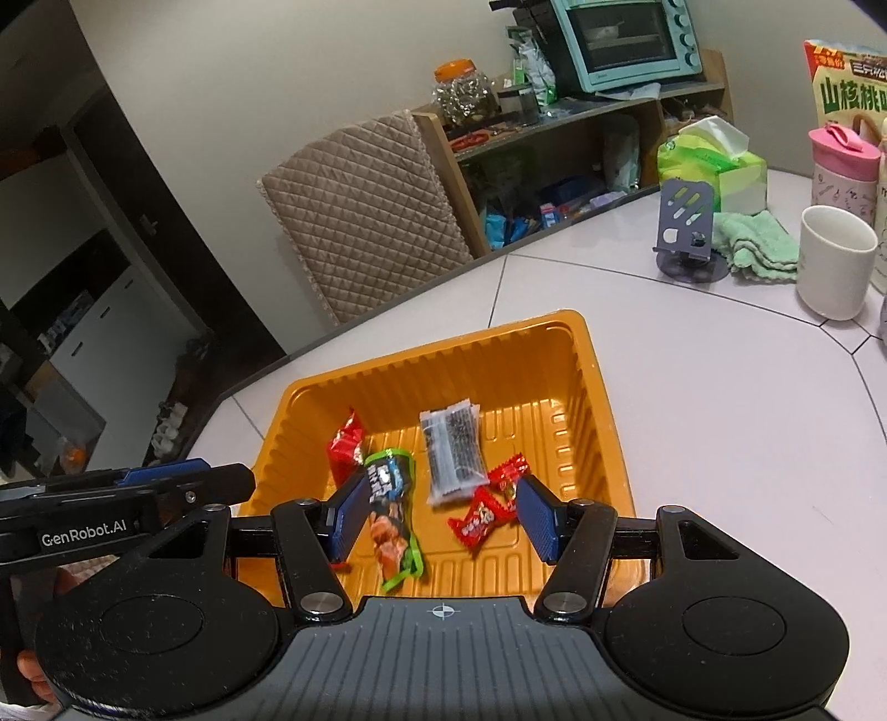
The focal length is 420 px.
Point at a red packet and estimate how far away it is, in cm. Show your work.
Location: (346, 449)
Endpoints: (326, 448), (362, 448)
Span in the image = 362 - 326 = 36 px
Physical span ≈ 3.0 cm
Distance from the camera = focal length * physical span / span in the image = 420 * 3.0 / 36 = 35.0 cm
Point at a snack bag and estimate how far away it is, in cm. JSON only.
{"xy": [392, 469], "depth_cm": 32.4}
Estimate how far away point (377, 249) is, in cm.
106.6
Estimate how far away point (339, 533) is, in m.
0.10
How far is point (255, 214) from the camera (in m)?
1.14
